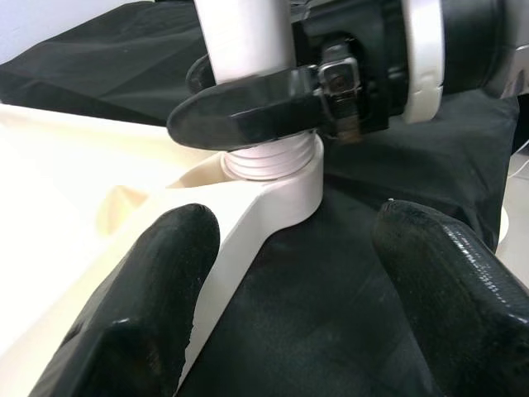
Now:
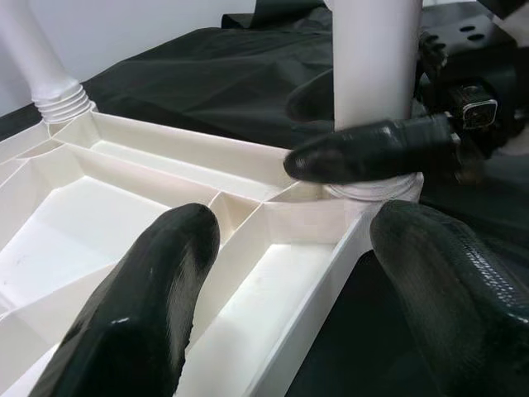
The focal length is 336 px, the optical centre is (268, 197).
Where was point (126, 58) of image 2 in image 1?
[46, 39]
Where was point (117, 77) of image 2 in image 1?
[32, 61]
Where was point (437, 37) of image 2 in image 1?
out of view
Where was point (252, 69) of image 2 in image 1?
[178, 46]
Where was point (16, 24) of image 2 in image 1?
out of view
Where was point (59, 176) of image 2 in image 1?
out of view
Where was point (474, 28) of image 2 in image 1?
out of view
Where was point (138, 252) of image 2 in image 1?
on the gripper
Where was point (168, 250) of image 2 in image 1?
on the gripper
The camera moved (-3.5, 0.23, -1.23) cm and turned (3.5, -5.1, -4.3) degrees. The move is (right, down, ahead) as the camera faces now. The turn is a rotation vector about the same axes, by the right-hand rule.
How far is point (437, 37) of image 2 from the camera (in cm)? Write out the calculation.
Same point in image 1: out of view, so can't triangulate
Depth by eye ≈ 13.6 cm
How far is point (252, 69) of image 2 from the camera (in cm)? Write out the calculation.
Same point in image 1: (178, 46)
Lens distortion: small
Corrected for the turn = (178, 46) rotated by (-3.5, 5.1, 4.3) degrees = (221, 68)
Parallax in x = 221 - 252 = -31 px
Pixels from centre = 221 - 268 = -47 px
Depth = (focal length · move right - pixels from centre · move ahead) / parallax = (336 · (-3.5) - (-47) · (-1.23)) / (-31) = (-1176 - 57.81) / (-31) = -1233.81 / (-31) = 39.8 cm
